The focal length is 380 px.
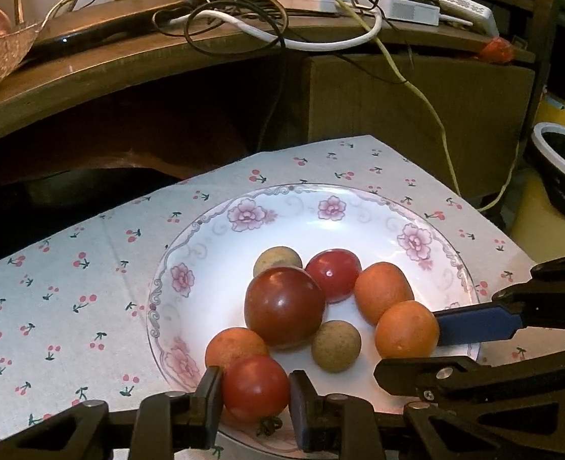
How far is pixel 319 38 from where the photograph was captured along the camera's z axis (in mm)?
308

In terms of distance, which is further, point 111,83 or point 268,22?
point 268,22

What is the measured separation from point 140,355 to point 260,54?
24.1 cm

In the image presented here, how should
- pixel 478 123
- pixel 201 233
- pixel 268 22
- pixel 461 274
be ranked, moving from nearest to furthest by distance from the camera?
1. pixel 461 274
2. pixel 201 233
3. pixel 268 22
4. pixel 478 123

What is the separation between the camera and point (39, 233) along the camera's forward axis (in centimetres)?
32.7

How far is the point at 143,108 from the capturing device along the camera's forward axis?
0.362m

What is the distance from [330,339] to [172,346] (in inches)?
3.10

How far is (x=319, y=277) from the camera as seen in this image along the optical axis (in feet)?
0.673

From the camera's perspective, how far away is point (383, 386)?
6.29 inches

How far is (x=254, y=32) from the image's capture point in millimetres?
271

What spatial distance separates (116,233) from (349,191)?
7.01 inches

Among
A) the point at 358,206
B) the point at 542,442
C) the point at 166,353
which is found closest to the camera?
the point at 542,442

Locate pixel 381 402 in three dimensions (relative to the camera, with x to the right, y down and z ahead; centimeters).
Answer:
(5.1, 8.4, 17.0)

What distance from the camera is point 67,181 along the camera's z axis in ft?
1.122

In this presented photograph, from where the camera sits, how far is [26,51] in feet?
0.722

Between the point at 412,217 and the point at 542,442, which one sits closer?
the point at 542,442

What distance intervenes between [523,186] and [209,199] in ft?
1.823

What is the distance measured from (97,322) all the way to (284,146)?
0.885ft

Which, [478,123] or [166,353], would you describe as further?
[478,123]

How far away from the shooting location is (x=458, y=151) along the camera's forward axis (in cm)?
47.1

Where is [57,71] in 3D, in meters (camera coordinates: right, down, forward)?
(-0.164, -0.128, 0.230)

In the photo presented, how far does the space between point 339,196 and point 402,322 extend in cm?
11.2

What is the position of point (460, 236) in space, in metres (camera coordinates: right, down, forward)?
(0.141, 0.001, 0.275)
